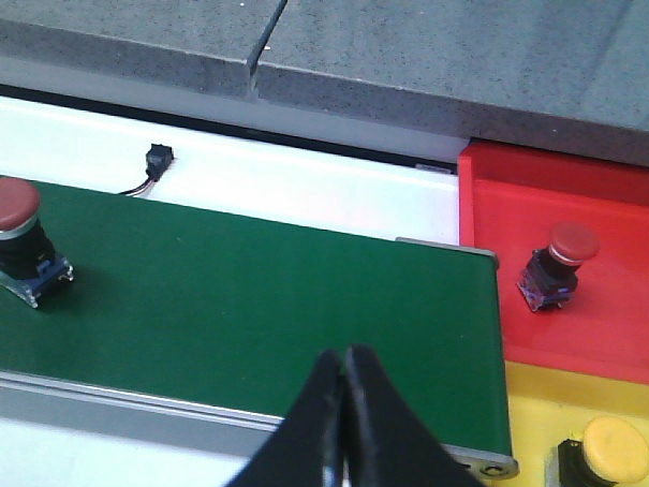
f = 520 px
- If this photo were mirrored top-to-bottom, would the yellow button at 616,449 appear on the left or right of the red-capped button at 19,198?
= right
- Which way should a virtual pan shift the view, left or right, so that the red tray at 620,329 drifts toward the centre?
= right
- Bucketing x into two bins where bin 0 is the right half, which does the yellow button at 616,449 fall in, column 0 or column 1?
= column 0
